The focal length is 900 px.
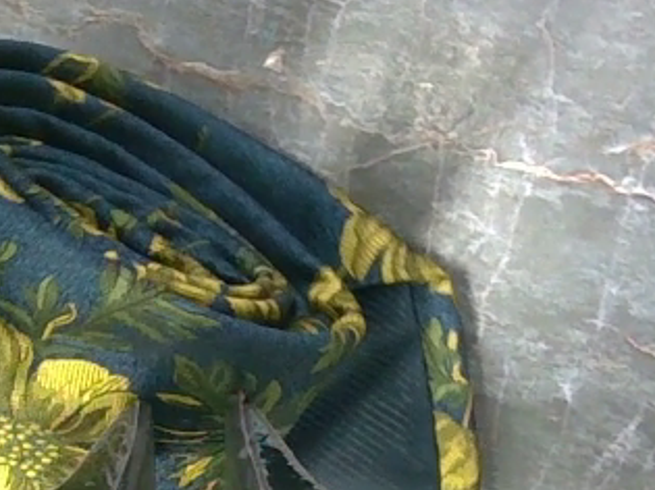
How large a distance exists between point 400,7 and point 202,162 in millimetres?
47

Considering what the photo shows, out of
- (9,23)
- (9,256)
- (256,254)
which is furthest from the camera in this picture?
(9,23)

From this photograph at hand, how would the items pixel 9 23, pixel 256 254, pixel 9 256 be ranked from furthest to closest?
pixel 9 23 → pixel 256 254 → pixel 9 256

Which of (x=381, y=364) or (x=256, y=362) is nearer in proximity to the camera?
(x=256, y=362)

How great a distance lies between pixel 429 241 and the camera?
175 millimetres

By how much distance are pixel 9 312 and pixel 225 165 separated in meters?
0.06

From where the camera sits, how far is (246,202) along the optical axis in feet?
0.56

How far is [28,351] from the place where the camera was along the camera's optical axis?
0.455 feet

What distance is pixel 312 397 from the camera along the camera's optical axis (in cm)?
15.3

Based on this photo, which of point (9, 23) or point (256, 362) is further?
point (9, 23)

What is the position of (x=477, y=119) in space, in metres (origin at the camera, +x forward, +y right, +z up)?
(0.171, 0.026, 0.022)

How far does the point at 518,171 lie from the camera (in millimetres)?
169

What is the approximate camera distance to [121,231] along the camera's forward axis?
5.70 inches

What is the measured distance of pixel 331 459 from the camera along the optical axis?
0.538 ft

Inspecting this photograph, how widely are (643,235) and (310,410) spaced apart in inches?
2.52

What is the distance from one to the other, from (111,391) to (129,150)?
0.173ft

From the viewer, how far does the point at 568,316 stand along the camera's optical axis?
6.57 inches

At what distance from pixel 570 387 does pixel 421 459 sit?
30 mm

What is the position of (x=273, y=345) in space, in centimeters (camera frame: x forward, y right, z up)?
(14.2, -0.9, -1.6)

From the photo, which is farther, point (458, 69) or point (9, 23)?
point (9, 23)

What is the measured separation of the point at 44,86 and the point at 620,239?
0.10 meters

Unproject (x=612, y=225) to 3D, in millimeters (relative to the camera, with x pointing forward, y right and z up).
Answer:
(164, 48, 3)

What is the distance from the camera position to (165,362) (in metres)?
0.14
